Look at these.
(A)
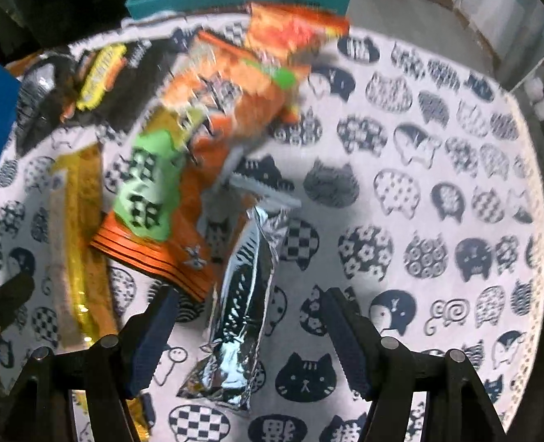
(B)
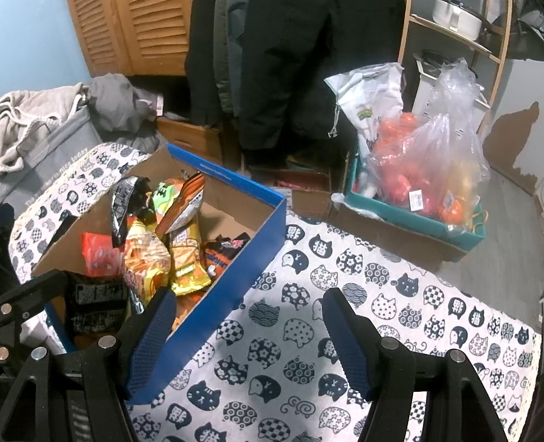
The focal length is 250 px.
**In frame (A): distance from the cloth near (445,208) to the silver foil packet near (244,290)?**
167 mm

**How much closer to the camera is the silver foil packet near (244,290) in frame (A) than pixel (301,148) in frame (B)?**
781 mm

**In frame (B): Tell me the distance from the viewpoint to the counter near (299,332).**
313 mm

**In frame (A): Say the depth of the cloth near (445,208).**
171 mm

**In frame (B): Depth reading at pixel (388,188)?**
456 mm

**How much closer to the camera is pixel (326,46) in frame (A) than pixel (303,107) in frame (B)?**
420 mm

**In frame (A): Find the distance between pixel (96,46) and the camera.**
175 mm

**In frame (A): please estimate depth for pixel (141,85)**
160 mm

